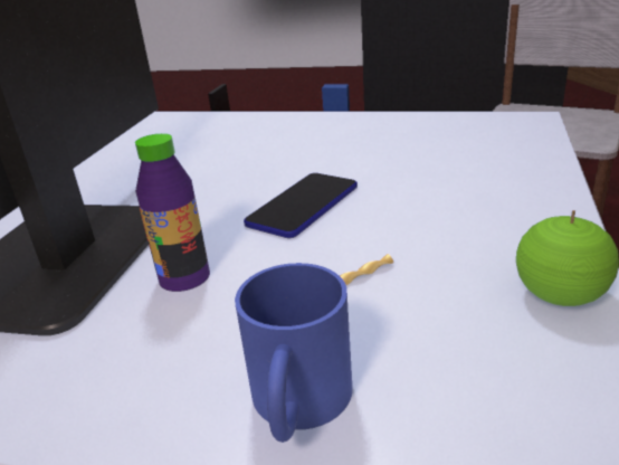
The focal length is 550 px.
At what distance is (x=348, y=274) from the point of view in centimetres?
47.2

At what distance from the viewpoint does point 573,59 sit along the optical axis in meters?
1.927

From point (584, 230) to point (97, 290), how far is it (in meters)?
0.398

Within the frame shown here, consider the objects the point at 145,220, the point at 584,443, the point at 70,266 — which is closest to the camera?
the point at 584,443

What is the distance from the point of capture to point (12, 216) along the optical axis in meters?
0.654

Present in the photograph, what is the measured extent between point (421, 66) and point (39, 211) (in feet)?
7.180

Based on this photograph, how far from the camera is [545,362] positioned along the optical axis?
1.237ft

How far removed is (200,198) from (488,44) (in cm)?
201.5

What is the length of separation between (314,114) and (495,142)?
1.007 ft

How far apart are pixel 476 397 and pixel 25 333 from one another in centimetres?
35.3

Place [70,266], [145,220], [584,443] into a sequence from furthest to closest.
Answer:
1. [70,266]
2. [145,220]
3. [584,443]

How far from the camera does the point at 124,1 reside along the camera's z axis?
64.7 centimetres

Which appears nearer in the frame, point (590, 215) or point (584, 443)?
point (584, 443)

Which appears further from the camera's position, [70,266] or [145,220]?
[70,266]

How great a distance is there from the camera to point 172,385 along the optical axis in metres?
0.385

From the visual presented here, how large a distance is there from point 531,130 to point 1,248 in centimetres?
67.9

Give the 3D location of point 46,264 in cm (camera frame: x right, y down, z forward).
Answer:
(-25.0, 3.0, 51.6)

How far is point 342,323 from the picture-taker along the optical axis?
324 millimetres

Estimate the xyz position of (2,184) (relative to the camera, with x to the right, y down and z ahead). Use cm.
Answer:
(-26.7, -4.1, 47.0)

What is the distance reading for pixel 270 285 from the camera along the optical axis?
1.194 ft

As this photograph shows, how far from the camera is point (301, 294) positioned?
0.372 metres

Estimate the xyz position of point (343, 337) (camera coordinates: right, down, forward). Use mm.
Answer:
(20, 63, 329)
